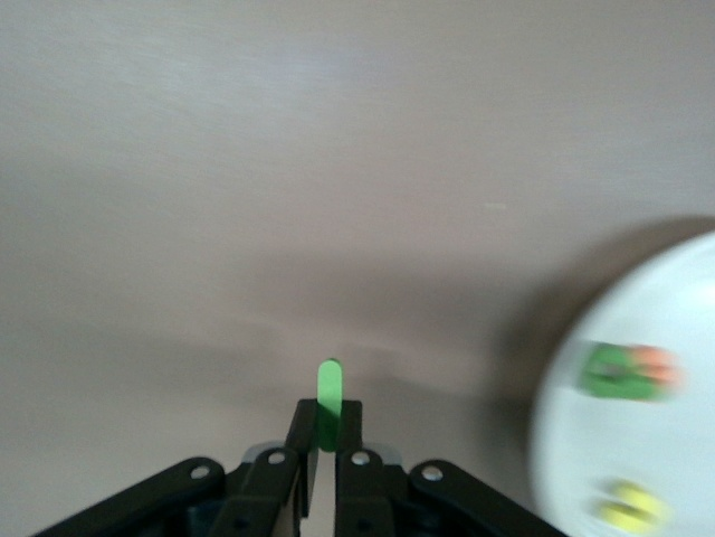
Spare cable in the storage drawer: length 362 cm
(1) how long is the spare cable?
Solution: 362 cm
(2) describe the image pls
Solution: A black gripper holds a green stick with a rounded end over a plain grey surface, with a white round dish holding blurry green, orange and yellow items at the right.
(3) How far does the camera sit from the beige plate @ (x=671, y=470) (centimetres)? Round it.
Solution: roughly 22cm
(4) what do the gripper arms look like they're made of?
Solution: They look like black plastic or painted metal, held with silver screws.
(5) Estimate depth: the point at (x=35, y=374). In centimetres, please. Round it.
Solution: roughly 21cm
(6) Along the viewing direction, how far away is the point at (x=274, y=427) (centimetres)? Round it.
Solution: roughly 21cm
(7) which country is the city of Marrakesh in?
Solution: Morocco
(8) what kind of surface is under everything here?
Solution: a plain, smooth greyish surface
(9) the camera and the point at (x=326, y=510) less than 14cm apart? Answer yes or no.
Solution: no
